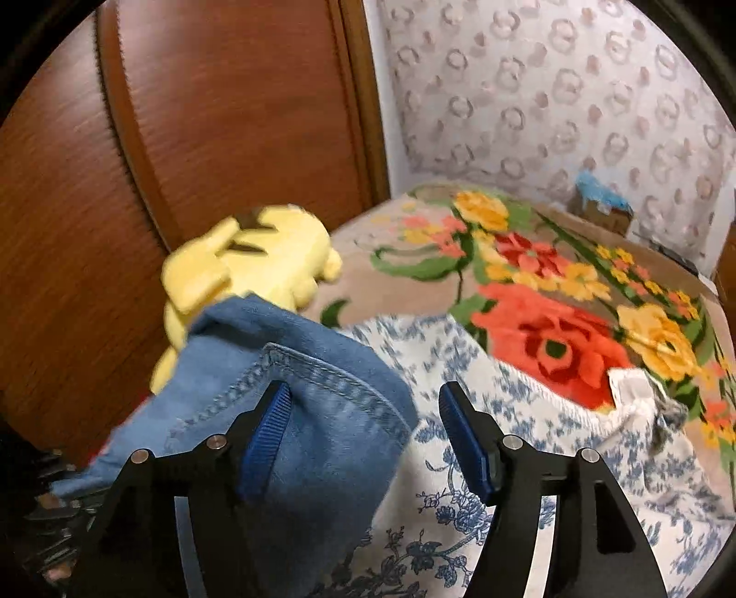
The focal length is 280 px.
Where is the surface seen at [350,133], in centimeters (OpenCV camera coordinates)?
(-5.2, -59.8, 78.9)

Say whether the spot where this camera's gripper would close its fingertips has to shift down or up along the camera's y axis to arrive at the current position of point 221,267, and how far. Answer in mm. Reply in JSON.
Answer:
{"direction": "up", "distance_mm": 110}

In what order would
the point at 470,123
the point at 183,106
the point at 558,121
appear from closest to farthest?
the point at 183,106, the point at 558,121, the point at 470,123

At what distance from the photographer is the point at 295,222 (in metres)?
0.509

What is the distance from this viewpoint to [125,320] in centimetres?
46.3

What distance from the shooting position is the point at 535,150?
1.197 meters

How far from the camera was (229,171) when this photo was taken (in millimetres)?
530

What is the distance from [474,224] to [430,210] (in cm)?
15.2

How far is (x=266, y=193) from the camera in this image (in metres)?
0.639

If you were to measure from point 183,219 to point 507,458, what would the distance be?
64.6cm

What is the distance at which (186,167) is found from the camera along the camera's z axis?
0.442 m

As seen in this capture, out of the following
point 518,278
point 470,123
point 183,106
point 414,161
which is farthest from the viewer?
point 414,161

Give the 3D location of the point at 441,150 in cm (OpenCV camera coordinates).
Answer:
(48.5, -107.1, 156.1)

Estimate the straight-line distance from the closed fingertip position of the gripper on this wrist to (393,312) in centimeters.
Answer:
40.6

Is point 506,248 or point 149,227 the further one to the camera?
point 506,248

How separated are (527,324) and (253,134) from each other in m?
0.745

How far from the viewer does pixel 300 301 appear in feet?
1.569

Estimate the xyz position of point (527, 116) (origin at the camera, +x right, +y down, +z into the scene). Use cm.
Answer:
(89.3, -110.6, 108.6)

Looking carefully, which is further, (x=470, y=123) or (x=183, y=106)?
(x=470, y=123)

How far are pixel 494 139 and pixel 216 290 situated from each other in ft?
5.514

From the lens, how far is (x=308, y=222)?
51.9 centimetres

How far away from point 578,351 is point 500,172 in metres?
1.420

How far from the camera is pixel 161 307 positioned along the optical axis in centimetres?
53.6

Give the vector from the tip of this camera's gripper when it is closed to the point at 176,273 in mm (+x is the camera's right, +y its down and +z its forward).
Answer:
(-281, -100, 219)

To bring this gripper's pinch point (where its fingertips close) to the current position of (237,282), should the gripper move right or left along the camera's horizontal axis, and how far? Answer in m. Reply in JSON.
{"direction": "left", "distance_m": 0.201}

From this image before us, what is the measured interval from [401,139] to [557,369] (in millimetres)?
1808

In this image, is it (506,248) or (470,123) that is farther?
(470,123)
